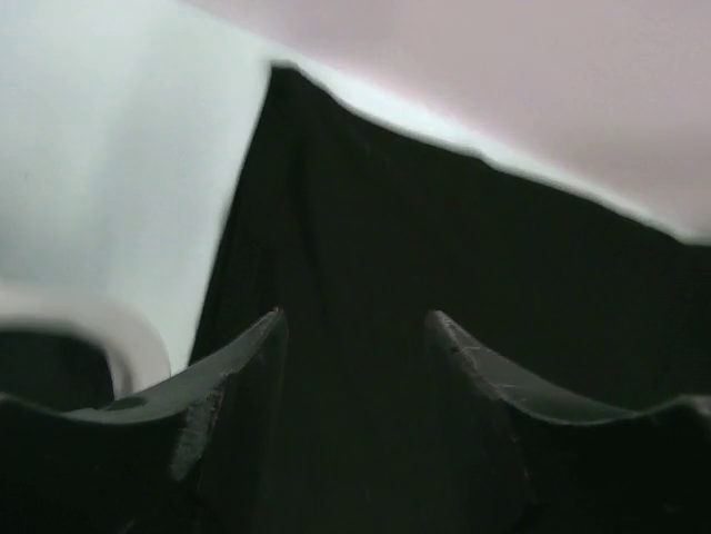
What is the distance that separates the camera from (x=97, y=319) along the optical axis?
251 mm

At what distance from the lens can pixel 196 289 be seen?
27.4 cm

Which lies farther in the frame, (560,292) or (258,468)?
(560,292)

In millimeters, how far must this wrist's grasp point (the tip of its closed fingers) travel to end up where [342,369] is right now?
161

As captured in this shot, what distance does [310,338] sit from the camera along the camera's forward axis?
294mm

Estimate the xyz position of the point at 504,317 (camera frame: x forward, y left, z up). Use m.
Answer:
(0.360, -0.121, -0.039)

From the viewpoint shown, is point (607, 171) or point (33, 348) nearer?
point (33, 348)

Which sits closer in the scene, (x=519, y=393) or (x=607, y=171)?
(x=519, y=393)

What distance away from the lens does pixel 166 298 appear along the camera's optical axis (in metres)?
0.27

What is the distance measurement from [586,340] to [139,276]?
36.8 centimetres

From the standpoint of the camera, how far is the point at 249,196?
0.951ft

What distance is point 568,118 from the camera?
0.33 metres

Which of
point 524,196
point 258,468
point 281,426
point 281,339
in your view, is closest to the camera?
point 258,468

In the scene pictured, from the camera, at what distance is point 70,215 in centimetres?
25.1

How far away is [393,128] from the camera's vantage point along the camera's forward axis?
1.113 feet

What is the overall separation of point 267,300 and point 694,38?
0.29 meters

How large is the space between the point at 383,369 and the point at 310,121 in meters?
0.19

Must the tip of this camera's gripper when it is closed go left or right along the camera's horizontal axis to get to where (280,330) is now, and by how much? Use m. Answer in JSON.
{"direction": "left", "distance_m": 0.024}

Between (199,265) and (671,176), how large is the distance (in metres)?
0.39

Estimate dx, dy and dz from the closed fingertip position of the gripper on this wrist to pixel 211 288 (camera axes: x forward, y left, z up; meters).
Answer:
(0.127, 0.092, 0.006)

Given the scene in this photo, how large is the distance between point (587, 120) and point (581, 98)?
0.094 ft

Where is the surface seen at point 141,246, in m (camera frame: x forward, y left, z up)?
(0.264, 0.133, 0.015)

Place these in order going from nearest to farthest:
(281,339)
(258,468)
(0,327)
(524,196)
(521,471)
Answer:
(521,471)
(258,468)
(281,339)
(0,327)
(524,196)

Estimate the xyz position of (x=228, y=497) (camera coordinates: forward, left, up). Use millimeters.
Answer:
(89, 27, -47)

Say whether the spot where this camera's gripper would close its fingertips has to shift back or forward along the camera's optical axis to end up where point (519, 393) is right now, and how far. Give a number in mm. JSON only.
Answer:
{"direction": "back", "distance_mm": 69}

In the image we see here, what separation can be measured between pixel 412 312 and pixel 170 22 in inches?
10.19

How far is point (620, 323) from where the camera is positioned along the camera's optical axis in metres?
0.41
